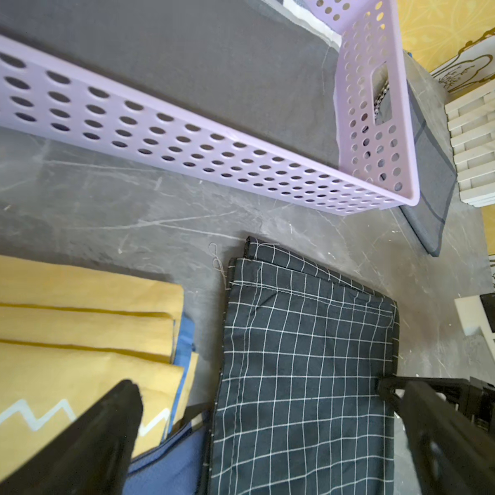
The axial distance from the jaws to the dark checked cloth at x=302, y=421 is 82 mm.
The estimated depth of the grey cloth at x=216, y=55 from the camera is 224 mm.
To point right at the grey cloth at x=216, y=55, I need to shift 41 mm to the left and 112 mm up.
In its own frame, the gripper should go toward the dark checked cloth at x=302, y=421 by 29 mm to the right and 146 mm down.
